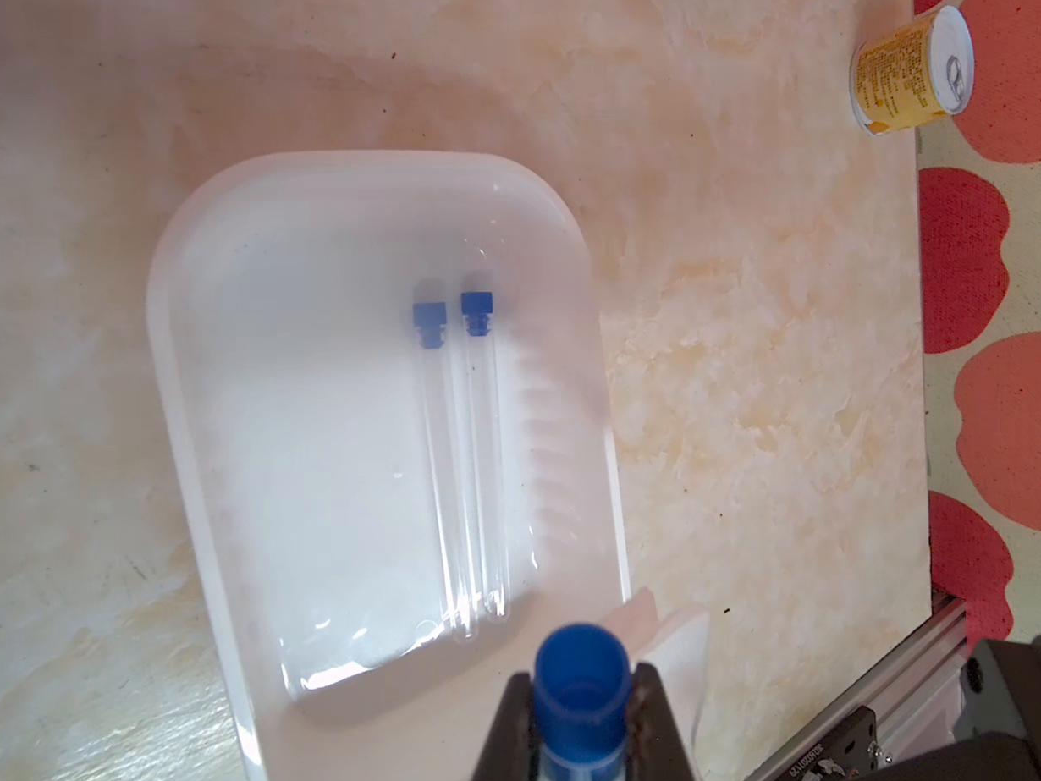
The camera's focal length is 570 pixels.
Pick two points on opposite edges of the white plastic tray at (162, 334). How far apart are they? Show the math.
Actual size: about 16.2 cm
Opposite edges: (193, 548), (614, 443)
Size in the image = sqrt((614 - 193)^2 + (548 - 443)^2) = 434 px
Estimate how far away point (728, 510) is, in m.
0.410
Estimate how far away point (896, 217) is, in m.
0.528
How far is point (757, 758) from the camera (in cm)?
44.0
